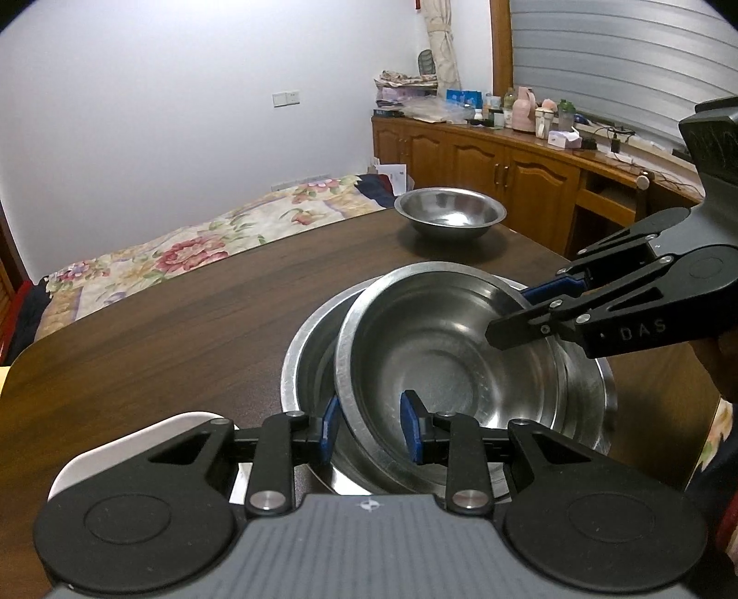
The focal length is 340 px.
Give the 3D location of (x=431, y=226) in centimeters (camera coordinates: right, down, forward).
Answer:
(5.9, -10.1, 35.1)

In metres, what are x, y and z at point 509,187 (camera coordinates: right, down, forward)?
(0.575, -0.573, 1.320)

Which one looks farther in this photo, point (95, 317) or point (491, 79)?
point (491, 79)

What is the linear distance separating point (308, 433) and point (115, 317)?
0.334 meters

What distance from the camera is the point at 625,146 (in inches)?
40.90

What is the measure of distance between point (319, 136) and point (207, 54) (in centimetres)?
91.0

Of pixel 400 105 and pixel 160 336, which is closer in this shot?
pixel 160 336

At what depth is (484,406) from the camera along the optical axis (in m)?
0.192

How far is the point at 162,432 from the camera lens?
15.9 cm

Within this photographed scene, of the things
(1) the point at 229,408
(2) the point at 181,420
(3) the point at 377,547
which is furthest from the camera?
(1) the point at 229,408

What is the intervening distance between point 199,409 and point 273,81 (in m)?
2.065

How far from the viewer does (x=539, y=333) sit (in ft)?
0.536

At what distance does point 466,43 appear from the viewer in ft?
4.900

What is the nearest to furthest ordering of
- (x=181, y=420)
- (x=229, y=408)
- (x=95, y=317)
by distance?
(x=181, y=420) → (x=229, y=408) → (x=95, y=317)

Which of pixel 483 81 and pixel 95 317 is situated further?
pixel 483 81

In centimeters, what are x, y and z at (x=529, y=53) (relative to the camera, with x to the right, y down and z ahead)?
(81.8, -142.7, 127.0)

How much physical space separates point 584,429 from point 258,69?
7.111 ft

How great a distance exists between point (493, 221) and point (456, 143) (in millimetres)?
1391

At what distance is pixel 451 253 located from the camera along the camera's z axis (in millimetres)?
366

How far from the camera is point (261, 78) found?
154.1 centimetres

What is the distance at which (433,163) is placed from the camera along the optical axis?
1687 millimetres

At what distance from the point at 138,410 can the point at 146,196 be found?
76.20 inches

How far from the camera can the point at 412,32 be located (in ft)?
5.684
